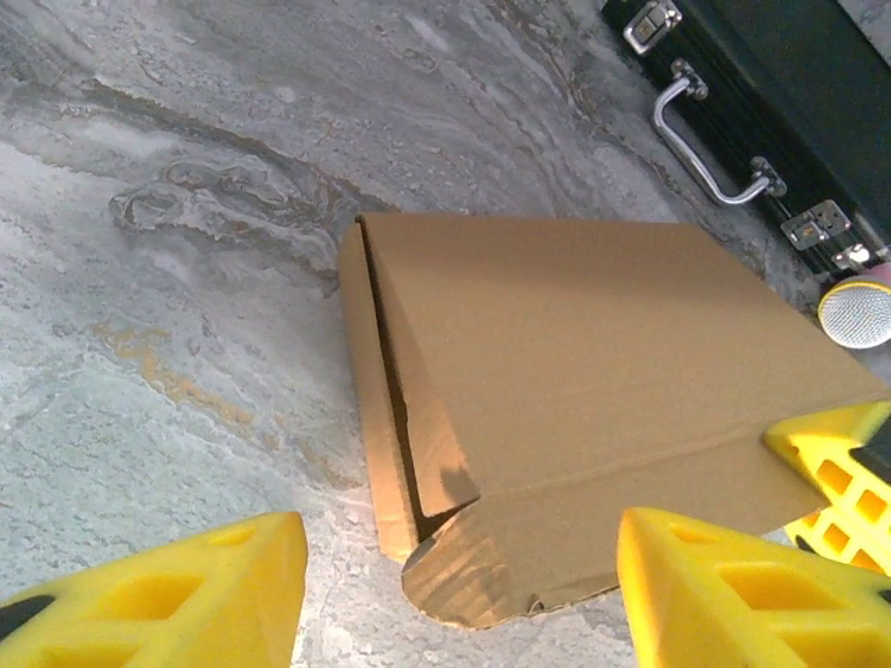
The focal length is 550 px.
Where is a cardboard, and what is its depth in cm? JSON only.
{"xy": [561, 375], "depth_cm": 19.8}
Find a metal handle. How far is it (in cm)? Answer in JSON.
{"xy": [766, 180], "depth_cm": 40.2}
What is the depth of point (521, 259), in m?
0.250
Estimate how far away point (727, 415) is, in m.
0.204
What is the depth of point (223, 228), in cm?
25.2
